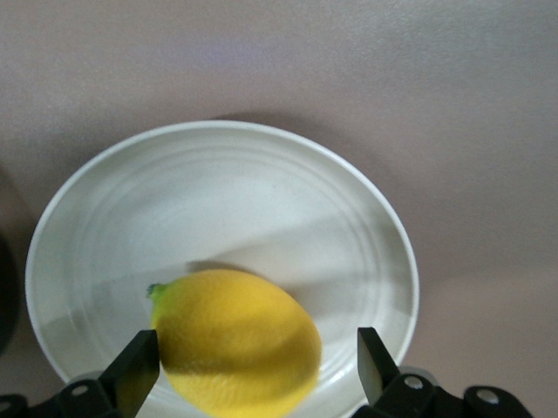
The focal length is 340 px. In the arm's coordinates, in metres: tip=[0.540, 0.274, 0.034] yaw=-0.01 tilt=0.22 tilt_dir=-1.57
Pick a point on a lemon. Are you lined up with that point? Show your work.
Lemon: at (235, 340)
Where the gripper would land: (258, 333)
Gap right in the picture ≈ -0.008 m
Gap up in the picture ≈ 0.011 m (measured parallel to the ground, though from here the point appears below the landing spot)
Picture right, in the arm's axes = (cos(yaw), sin(yaw)) = (cos(-0.01), sin(-0.01)) = (1.000, -0.010)
Picture up, in the arm's axes = (-sin(yaw), cos(yaw)) = (0.010, 1.000)
Move = gap right * picture right + gap up * picture up = -0.008 * (1.000, -0.010) + 0.011 * (0.010, 1.000) = (-0.008, 0.011) m
Goal = tip + move = (0.540, 0.274) + (-0.008, 0.011) = (0.532, 0.285) m
Length of the move = sqrt((-0.008)^2 + 0.011^2) = 0.014 m
Lined up (within 0.02 m)? 0.014 < 0.02, so yes
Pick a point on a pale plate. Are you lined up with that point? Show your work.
Pale plate: at (261, 183)
Where the gripper would land: (258, 333)
Gap right in the picture ≈ 0.002 m
Gap up in the picture ≈ 0.066 m
Picture right, in the arm's axes = (cos(yaw), sin(yaw)) = (cos(-0.01), sin(-0.01)) = (1.000, -0.010)
Picture up, in the arm's axes = (-sin(yaw), cos(yaw)) = (0.010, 1.000)
Move = gap right * picture right + gap up * picture up = 0.002 * (1.000, -0.010) + 0.066 * (0.010, 1.000) = (0.003, 0.066) m
Goal = tip + move = (0.540, 0.274) + (0.003, 0.066) = (0.543, 0.340) m
Length of the move = sqrt(0.003^2 + 0.066^2) = 0.066 m
Lined up (within 0.02 m)? 0.066 >= 0.02, so no
